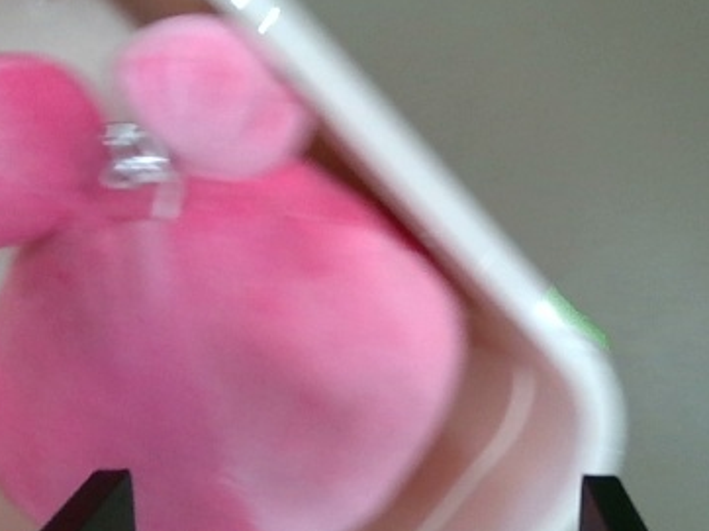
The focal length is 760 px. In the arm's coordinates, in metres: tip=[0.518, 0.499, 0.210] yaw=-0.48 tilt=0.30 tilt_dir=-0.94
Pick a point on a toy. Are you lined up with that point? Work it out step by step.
Toy: pixel (214, 355)
Where the gripper would land: (303, 329)
Offset right in the picture ≈ -0.029 m
Offset up in the picture ≈ -0.006 m
Picture right, in the arm's axes = (cos(yaw), sin(yaw)) = (cos(-0.48), sin(-0.48)) = (0.887, -0.462)
Picture up, in the arm's axes = (-sin(yaw), cos(yaw)) = (0.462, 0.887)
Move = offset right × picture right + offset up × picture up = -0.029 × (0.887, -0.462) + (-0.006) × (0.462, 0.887) = (-0.028, 0.008) m
Goal = tip + move = (0.518, 0.499) + (-0.028, 0.008) = (0.490, 0.507) m
Length of the move = √((-0.028)² + 0.008²) = 0.029 m
Lined up (within 0.02 m)? 0.029 ≥ 0.02, so no
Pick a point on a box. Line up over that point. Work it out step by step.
Box: pixel (431, 206)
Where the gripper would land: (303, 329)
Offset right in the picture ≈ 0.047 m
Offset up in the picture ≈ 0.038 m
Picture right, in the arm's axes = (cos(yaw), sin(yaw)) = (cos(-0.48), sin(-0.48)) = (0.887, -0.462)
Picture up, in the arm's axes = (-sin(yaw), cos(yaw)) = (0.462, 0.887)
Move = offset right × picture right + offset up × picture up = 0.047 × (0.887, -0.462) + 0.038 × (0.462, 0.887) = (0.059, 0.012) m
Goal = tip + move = (0.518, 0.499) + (0.059, 0.012) = (0.577, 0.511) m
Length of the move = √(0.059² + 0.012²) = 0.060 m
Lined up before the move (within 0.02 m)? 0.060 ≥ 0.02, so no
